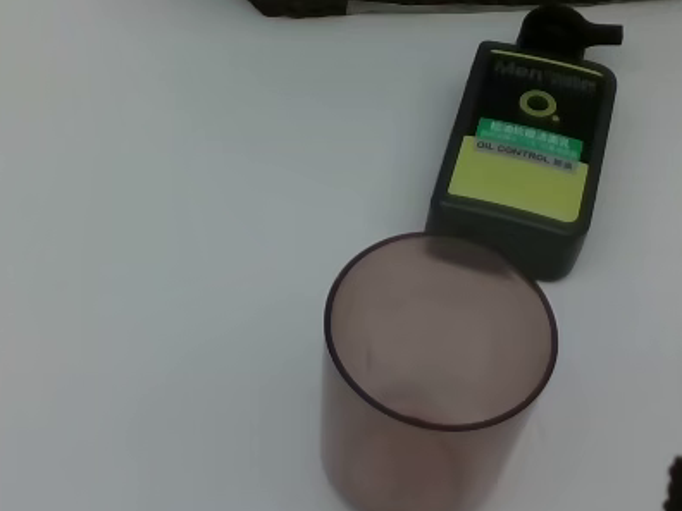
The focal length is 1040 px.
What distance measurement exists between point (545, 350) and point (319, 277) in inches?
5.91

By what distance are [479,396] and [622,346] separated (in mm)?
95

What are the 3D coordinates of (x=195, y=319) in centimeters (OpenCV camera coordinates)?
(-6.0, 2.6, 42.8)

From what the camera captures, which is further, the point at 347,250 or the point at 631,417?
the point at 347,250

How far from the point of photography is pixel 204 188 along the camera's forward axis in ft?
1.534

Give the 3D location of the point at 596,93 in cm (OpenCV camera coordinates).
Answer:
(11.1, -7.0, 46.2)

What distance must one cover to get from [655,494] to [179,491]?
17.6cm

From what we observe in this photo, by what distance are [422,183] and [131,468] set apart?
0.184m

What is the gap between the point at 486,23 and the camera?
1.777ft

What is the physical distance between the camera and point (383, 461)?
0.327 metres

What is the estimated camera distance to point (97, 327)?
0.423 metres

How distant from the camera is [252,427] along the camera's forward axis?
0.401m

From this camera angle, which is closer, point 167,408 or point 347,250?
point 167,408

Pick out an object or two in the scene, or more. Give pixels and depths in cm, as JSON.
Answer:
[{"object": "dark green flat bottle", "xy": [522, 160], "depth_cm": 43.7}, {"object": "cup", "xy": [436, 406], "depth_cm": 39.6}]

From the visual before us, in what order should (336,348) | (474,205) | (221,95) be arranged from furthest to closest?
(221,95), (474,205), (336,348)

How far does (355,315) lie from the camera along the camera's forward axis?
34.0 centimetres

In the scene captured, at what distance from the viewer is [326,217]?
46.3 centimetres

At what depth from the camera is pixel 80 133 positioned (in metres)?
0.482
